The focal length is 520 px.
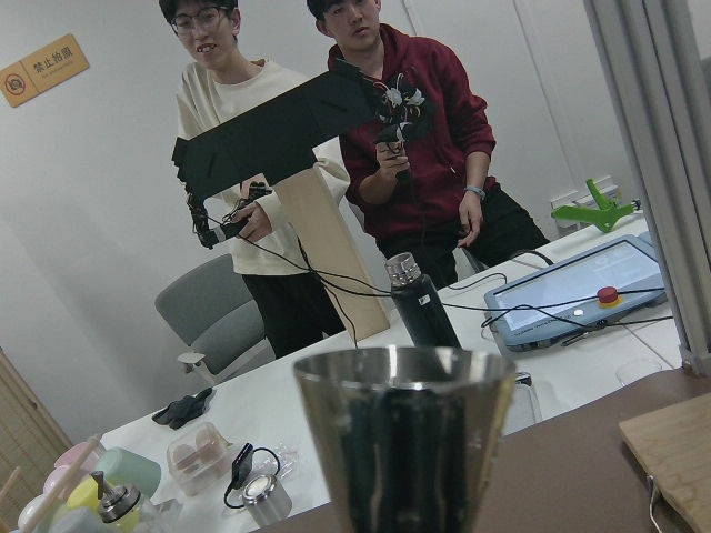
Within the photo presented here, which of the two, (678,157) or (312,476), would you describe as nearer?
(678,157)

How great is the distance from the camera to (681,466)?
39.9 cm

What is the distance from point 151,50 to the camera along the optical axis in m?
2.173

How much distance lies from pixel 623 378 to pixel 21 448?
72.46 inches

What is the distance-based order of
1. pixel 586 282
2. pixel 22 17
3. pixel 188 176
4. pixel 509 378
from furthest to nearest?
pixel 22 17
pixel 188 176
pixel 586 282
pixel 509 378

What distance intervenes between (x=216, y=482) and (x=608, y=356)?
67.5 cm

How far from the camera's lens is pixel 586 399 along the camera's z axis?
2.255 feet

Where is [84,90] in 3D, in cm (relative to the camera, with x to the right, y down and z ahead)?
(-115.9, -76.6, 220.4)

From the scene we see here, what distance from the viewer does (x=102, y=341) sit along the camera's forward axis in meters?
2.547

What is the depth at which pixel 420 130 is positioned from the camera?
43.76 inches

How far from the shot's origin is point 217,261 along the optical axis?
227.5 centimetres

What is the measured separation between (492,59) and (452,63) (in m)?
0.756

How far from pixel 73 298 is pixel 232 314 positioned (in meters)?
0.823

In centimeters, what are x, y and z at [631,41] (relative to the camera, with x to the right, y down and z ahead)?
(21.5, -17.8, 40.2)

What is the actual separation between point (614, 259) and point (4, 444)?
1834mm

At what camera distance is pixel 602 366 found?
0.728 metres

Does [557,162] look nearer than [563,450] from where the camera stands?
No

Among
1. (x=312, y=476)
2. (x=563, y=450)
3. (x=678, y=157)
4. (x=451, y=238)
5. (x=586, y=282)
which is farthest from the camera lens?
(x=451, y=238)

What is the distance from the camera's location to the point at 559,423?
0.517 metres

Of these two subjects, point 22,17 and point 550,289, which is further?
point 22,17

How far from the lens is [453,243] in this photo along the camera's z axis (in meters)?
1.598

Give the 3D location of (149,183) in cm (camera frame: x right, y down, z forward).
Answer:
(-93.3, -38.7, 233.4)

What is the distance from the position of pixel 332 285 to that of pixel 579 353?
52.5 cm
